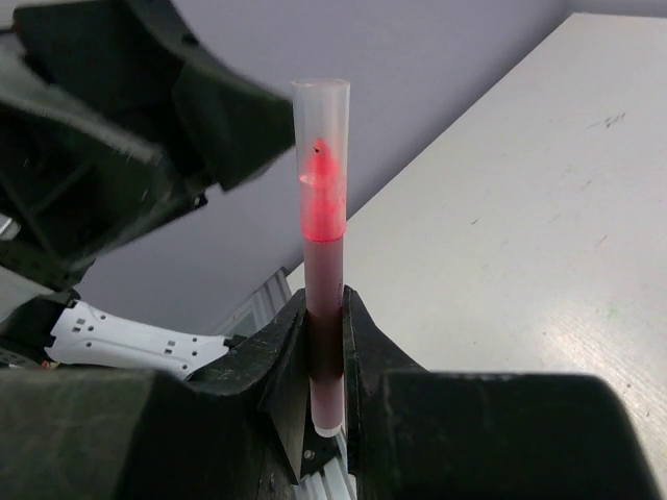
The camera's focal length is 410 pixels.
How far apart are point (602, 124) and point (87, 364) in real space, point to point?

703 mm

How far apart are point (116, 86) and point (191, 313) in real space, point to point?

687 mm

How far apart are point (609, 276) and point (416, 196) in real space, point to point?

327 mm

